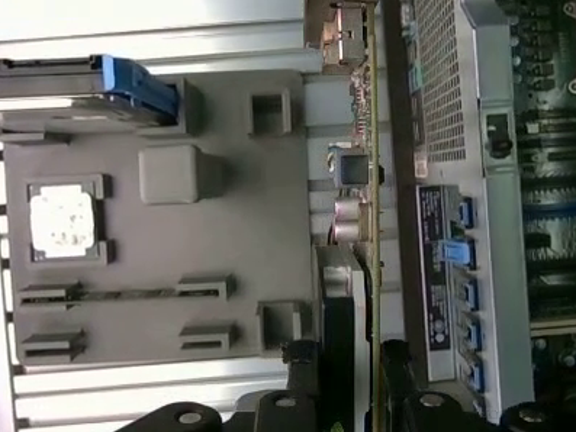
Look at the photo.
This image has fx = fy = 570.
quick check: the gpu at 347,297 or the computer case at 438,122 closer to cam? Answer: gpu
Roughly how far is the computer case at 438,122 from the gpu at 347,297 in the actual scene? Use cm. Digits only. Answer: 21.0
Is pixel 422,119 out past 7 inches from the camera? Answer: Yes
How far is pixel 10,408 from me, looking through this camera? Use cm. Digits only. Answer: 44.5
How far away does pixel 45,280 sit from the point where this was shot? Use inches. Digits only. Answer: 16.8
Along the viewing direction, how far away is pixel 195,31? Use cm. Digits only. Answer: 41.9
